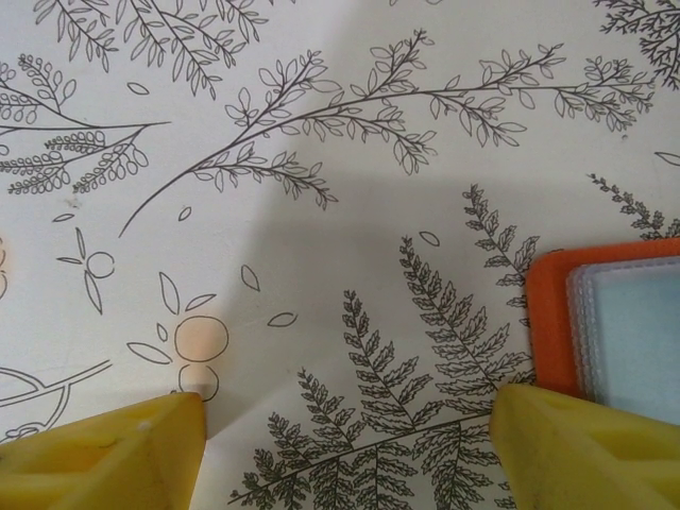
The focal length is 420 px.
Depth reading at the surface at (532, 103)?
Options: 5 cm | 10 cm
10 cm
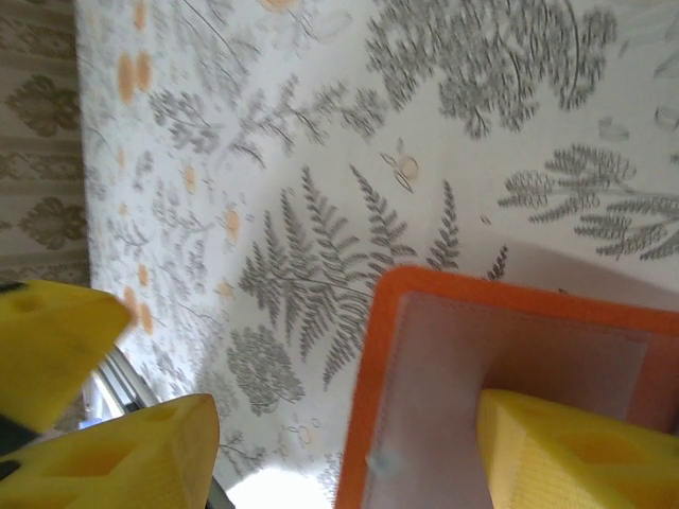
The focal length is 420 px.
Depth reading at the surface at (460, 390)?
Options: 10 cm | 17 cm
10 cm
